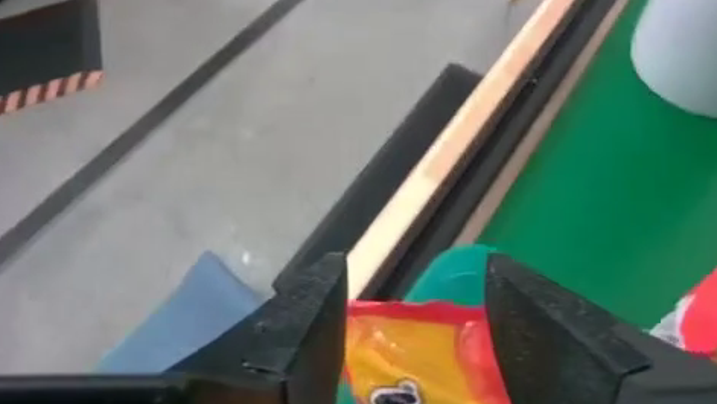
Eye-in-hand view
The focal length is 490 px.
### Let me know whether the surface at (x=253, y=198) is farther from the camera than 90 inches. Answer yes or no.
No

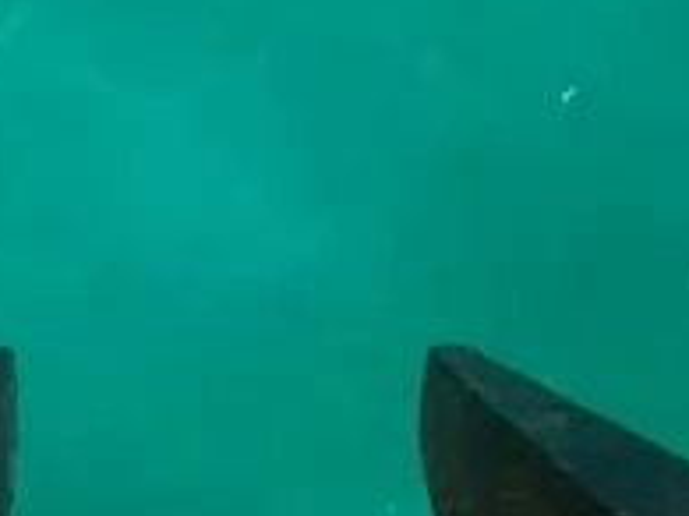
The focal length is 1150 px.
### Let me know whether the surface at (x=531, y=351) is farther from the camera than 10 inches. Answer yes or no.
No

